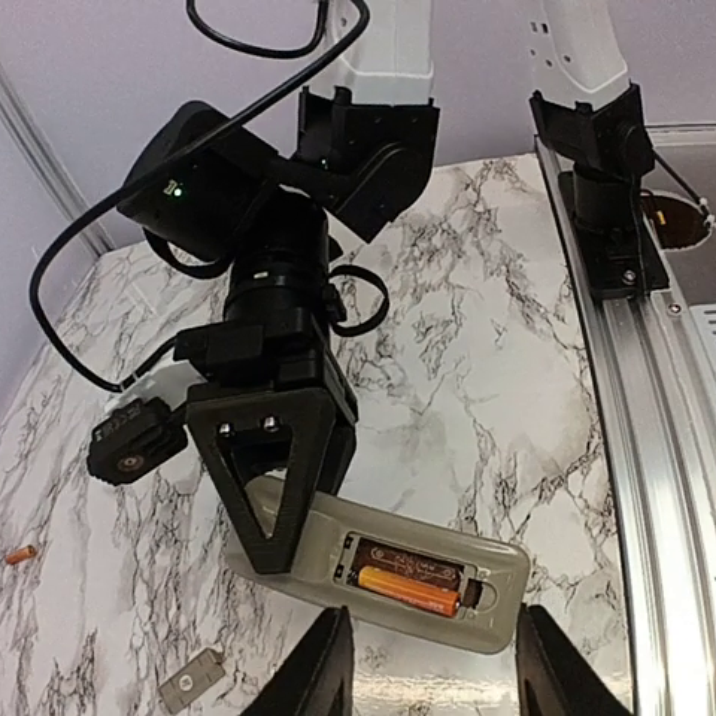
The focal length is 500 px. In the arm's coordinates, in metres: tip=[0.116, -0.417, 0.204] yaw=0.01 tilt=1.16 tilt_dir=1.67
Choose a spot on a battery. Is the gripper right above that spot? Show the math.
Battery: pixel (437, 600)
Spot straight below the gripper: (504, 696)
Error right in the image ≈ -0.017 m
Error up in the image ≈ 0.032 m
Image right, in the arm's axes = (cos(yaw), sin(yaw)) = (cos(0.01), sin(0.01)) = (1.000, 0.010)
Image up, in the arm's axes = (-sin(yaw), cos(yaw)) = (-0.010, 1.000)
Move = error right * image right + error up * image up = -0.017 * (1.000, 0.010) + 0.032 * (-0.010, 1.000) = (-0.017, 0.032) m
New position = tip + move = (0.116, -0.417) + (-0.017, 0.032) = (0.099, -0.385) m
Distance to move = sqrt((-0.017)^2 + 0.032^2) = 0.036 m
Lined up (within 0.02 m)? 0.036 >= 0.02, so no
